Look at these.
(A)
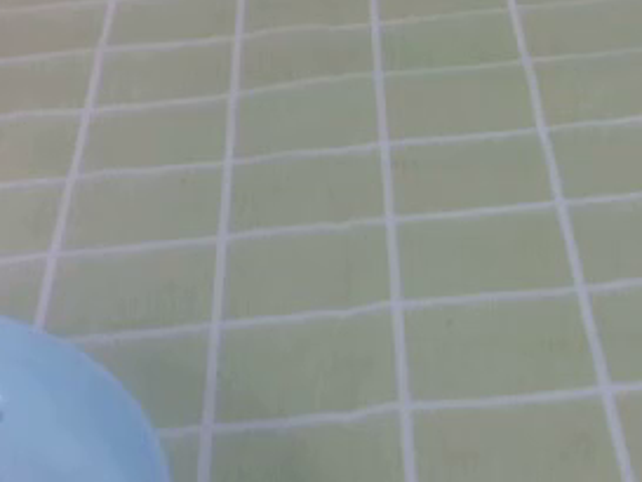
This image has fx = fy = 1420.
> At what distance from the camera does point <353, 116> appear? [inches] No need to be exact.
18 in
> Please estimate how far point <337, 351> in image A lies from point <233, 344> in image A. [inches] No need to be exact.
1 in
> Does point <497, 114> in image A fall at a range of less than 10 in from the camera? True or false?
false
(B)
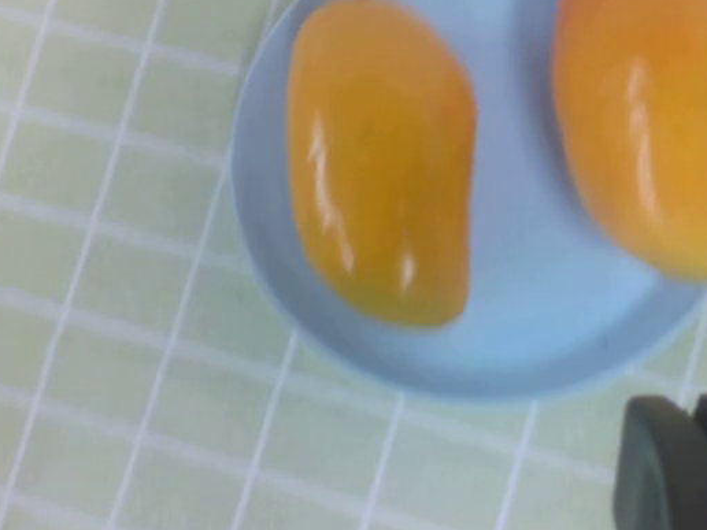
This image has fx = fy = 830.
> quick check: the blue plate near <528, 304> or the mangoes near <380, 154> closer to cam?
the mangoes
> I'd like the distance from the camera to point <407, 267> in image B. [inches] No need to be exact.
11 in
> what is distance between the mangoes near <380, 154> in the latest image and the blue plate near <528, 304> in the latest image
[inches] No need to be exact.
4 in
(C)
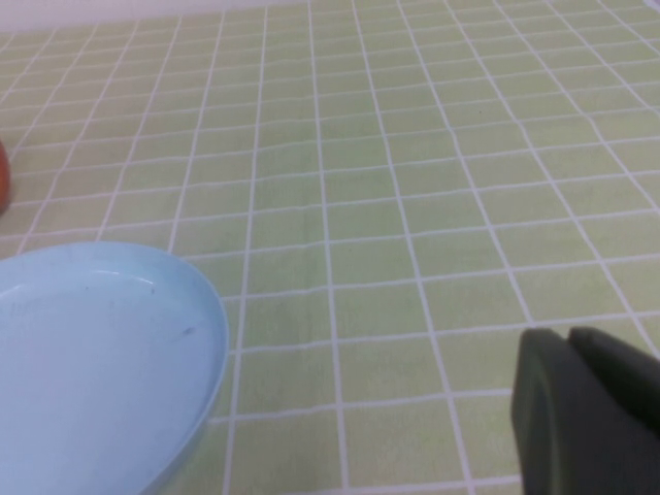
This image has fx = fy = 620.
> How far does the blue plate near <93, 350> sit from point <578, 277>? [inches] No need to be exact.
10 in
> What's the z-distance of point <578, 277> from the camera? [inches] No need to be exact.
13 in
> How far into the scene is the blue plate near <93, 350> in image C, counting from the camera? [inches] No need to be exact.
13 in
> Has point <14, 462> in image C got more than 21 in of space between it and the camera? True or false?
false
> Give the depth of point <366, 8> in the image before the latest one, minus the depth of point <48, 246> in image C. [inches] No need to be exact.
-4 in
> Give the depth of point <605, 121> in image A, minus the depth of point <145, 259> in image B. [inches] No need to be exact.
3 in
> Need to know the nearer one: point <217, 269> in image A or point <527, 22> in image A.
point <217, 269> in image A
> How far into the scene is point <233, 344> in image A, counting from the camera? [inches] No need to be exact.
14 in
